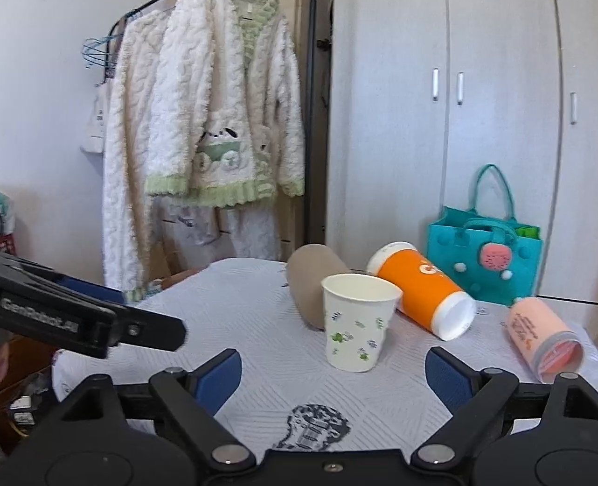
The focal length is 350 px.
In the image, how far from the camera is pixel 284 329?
0.394 m

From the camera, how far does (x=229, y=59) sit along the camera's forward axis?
0.771 meters

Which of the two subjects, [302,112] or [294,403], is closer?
[294,403]

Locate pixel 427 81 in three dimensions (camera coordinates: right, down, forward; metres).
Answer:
(0.361, -0.478, 0.886)

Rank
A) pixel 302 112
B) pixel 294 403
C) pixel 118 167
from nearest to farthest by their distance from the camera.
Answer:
pixel 294 403
pixel 118 167
pixel 302 112

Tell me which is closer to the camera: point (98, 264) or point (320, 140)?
point (320, 140)

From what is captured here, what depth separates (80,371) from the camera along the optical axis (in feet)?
0.950

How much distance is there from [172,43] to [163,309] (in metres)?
0.623

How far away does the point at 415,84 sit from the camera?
901 millimetres

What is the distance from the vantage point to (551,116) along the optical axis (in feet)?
2.508

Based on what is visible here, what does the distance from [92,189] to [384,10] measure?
134.3cm

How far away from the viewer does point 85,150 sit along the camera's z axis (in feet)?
4.092

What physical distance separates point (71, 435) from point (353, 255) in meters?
1.070

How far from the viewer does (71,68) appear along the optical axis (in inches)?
42.16

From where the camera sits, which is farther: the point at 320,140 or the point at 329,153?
the point at 320,140

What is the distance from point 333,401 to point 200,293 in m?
0.276

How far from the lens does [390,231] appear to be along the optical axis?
40.88 inches

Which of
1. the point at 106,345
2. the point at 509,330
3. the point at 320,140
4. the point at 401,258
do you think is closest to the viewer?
the point at 106,345

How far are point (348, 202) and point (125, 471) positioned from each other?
41.28 inches

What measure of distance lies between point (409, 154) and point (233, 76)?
537mm

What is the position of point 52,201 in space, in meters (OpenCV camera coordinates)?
(-1.024, -0.195, 1.169)

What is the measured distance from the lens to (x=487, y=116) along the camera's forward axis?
2.773 feet

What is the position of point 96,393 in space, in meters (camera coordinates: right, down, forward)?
(-0.053, 0.037, 0.073)
